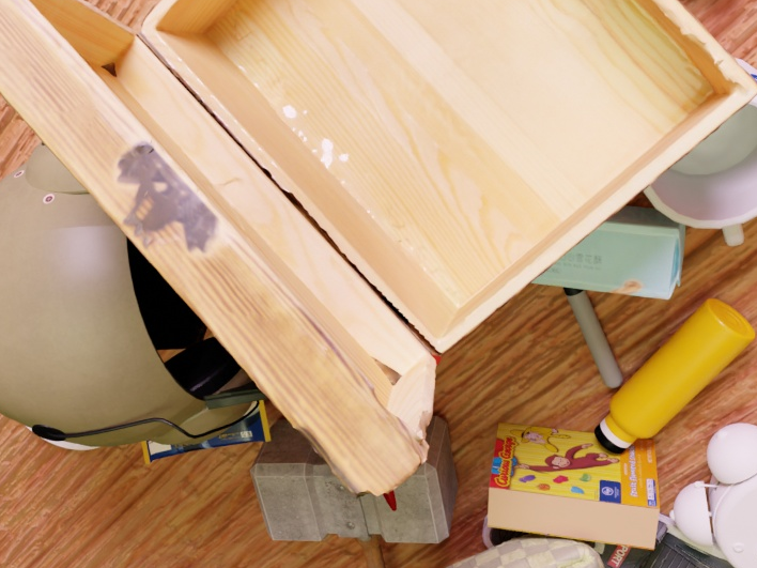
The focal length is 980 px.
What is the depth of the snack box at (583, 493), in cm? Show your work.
Edge pixels: (490, 474), (658, 496)
True size ≈ 13.8 cm
Size in the image = √((658 − 490)² + (496 − 474)²) = 169 px
Depth = focal length × true size / size in the image = 980 × 13.8 / 169 = 80.0 cm
